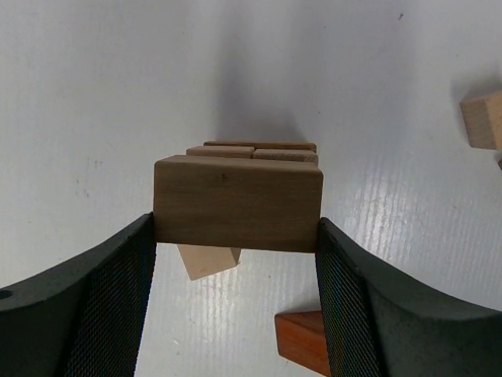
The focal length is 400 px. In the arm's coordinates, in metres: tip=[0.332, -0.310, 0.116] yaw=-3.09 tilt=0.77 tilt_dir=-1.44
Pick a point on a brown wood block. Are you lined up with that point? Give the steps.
Brown wood block: at (216, 202)
Spot straight below the gripper: (235, 223)
Gap right in the picture ≈ -0.006 m
Gap up in the picture ≈ 0.009 m
Picture right, in the arm's axes = (cos(yaw), sin(yaw)) = (cos(-3.09), sin(-3.09)) = (-0.999, -0.052)
Picture up, in the arm's axes = (-sin(yaw), cos(yaw)) = (0.052, -0.999)
Move = gap right × picture right + gap up × picture up = -0.006 × (-0.999, -0.052) + 0.009 × (0.052, -0.999) = (0.006, -0.009) m
Goal = tip + move = (0.332, -0.310) + (0.006, -0.009) = (0.338, -0.319) m
Length of the move = √(0.006² + (-0.009)²) = 0.011 m
Lined up (within 0.02 m)? 0.011 < 0.02, so yes
